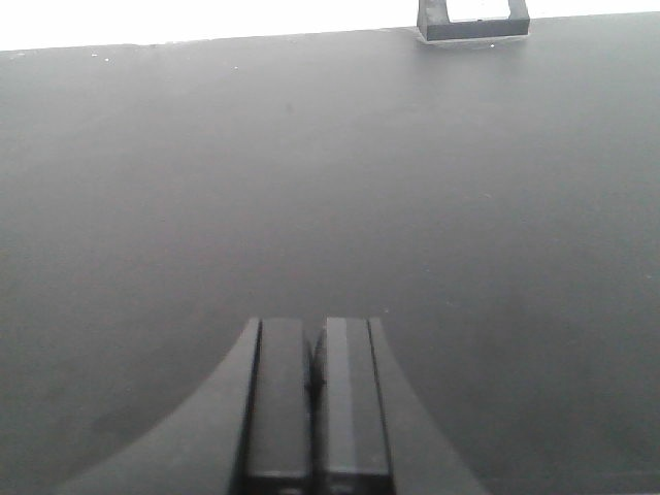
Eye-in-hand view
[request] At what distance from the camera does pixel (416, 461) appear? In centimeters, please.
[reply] 7.1
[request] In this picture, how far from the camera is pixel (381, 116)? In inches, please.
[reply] 21.6
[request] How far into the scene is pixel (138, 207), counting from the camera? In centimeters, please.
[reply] 42.5
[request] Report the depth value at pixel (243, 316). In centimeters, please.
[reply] 31.8
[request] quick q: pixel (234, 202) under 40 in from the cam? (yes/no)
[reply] Yes
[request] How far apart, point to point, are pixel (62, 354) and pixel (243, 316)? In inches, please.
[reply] 4.1
